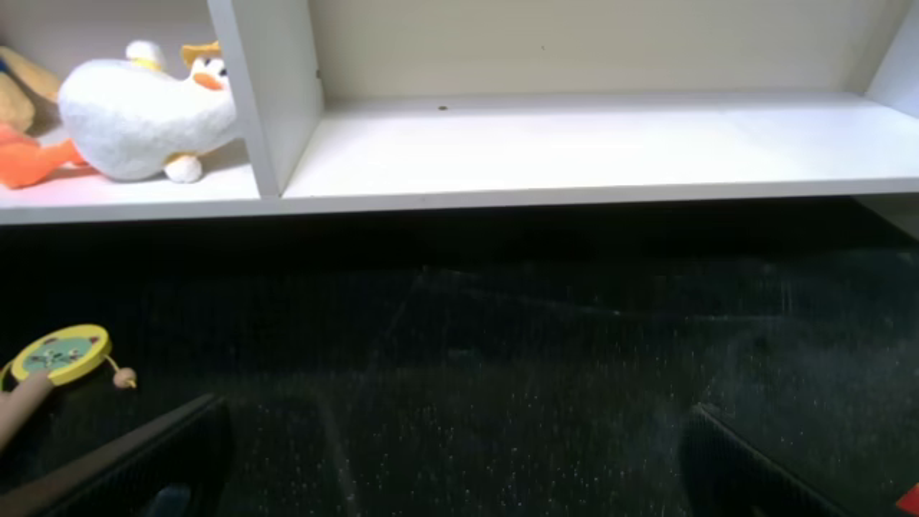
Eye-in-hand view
How far left/right, up/down and in/out from the fingertips is the white plush duck at column 145, row 119? Tell me briefly. It's 0.195m to the left, 0.016m up and 0.216m forward.
Please report the left/right offset of the wooden rattle at column 68, row 352 from the gripper. Tell me briefly. Maybe 0.248m to the left.
What is the depth value of the wooden rattle at column 68, row 352? Tell me briefly. 0.294m, roughly.
